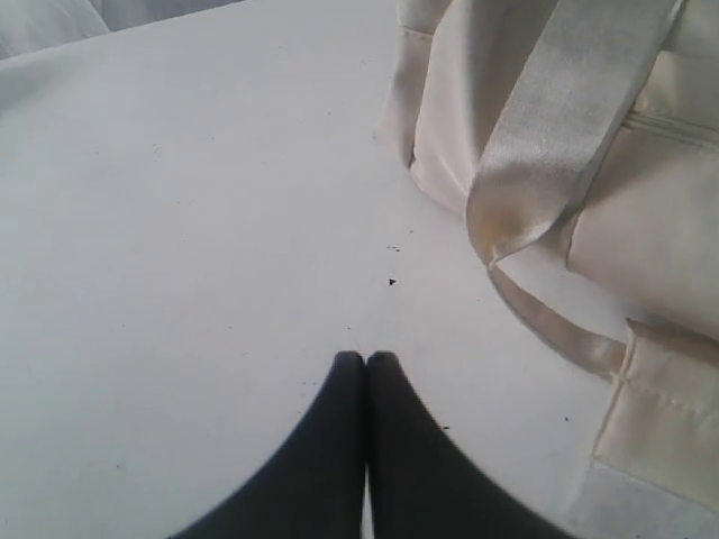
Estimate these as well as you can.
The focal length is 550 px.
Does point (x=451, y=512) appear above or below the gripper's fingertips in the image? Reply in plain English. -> Point (x=451, y=512) appears below the gripper's fingertips in the image.
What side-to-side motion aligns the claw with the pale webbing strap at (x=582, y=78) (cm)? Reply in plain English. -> Laterally, the pale webbing strap at (x=582, y=78) lies away from the gripper tips by 7.3 centimeters to the right.
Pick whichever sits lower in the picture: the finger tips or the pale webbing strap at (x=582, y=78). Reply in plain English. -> The finger tips are lower in the picture.
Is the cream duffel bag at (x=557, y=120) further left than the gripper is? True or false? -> False.
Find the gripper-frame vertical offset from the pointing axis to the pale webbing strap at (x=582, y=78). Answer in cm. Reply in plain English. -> The up/down offset of the pale webbing strap at (x=582, y=78) from the tool axis, in the end effector's frame, is 5.9 centimeters up.
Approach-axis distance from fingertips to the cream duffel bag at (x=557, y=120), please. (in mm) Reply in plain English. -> Along the tool axis, the cream duffel bag at (x=557, y=120) sits beyond the tool tip by 96 millimeters.
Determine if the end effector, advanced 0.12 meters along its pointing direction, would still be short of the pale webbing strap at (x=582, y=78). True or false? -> False.
